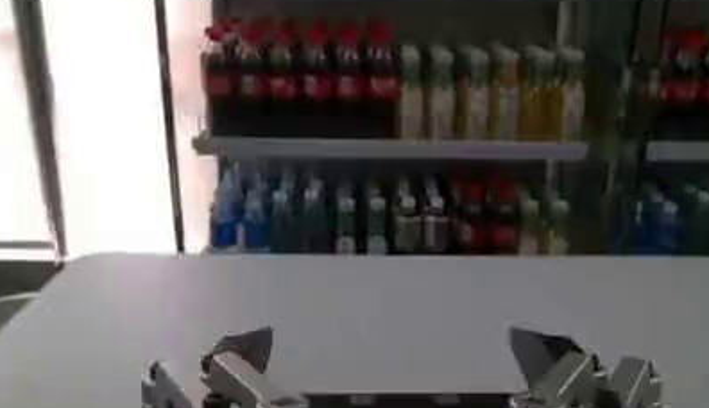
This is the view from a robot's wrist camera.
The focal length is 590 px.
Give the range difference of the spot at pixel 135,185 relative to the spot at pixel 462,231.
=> Roughly 66 centimetres farther from the camera.
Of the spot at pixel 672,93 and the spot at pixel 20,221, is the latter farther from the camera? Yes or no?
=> yes
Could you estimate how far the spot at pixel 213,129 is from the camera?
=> The depth is 134 centimetres.
